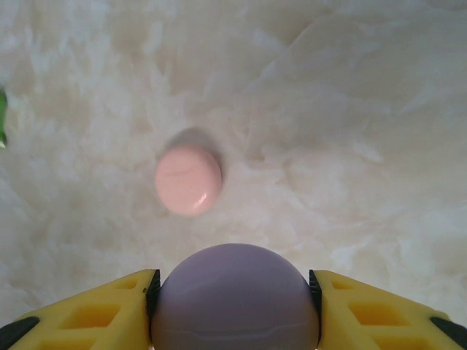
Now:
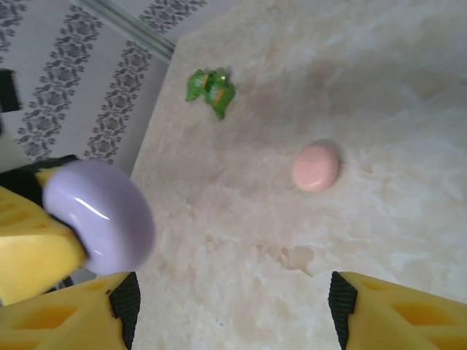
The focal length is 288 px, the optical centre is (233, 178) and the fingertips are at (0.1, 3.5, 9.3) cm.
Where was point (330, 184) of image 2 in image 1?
[218, 191]
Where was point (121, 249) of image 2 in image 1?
out of view
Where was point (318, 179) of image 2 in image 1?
[201, 194]
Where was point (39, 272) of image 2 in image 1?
out of view
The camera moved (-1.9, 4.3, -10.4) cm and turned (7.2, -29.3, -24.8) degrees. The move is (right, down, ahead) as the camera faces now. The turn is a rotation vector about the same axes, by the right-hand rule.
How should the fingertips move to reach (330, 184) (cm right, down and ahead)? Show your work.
Match in image 1: (218, 191)
Lens distortion: small
Corrected for the turn = (218, 191) rotated by (-7.2, 29.3, 24.8) degrees = (358, 257)
Disparity in y = 257 - 184 = 73 px
Pixels from centre = 257 - 178 = 79 px
Depth = (focal length × move down - pixels from centre × move ahead) / disparity = (288 × 4.3 - 79 × (-10.4)) / 73 = (1238.4 - (-821.6)) / 73 = 2060 / 73 = 28.2 cm
Right of the camera = (x - centre x) × depth / focal length = (330 - 233) × 28.2 / 288 = 9.5 cm
Down from the camera = (y - centre y) × depth / focal length = (184 - 178) × 28.2 / 288 = 0.6 cm
Offset = (right, down, depth) - fingertips = (9.5, 0.6, 28.2) - (0.1, 3.5, 9.3) = (9.4, -2.9, 18.9) cm
Would the fingertips close on that exact spot? no
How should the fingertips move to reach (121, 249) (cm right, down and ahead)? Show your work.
Match in image 1: out of view, so can't triangulate
Depth ≈ 10.1 cm
Right of the camera = (x - centre x) × depth / focal length = (121 - 233) × 10.1 / 288 = -3.9 cm
Down from the camera = (y - centre y) × depth / focal length = (249 - 178) × 10.1 / 288 = 2.5 cm
Offset = (right, down, depth) - fingertips = (-3.9, 2.5, 10.1) - (0.1, 3.5, 9.3) = (-4.0, -1.0, 0.8) cm
Would the fingertips close on that exact spot? maybe
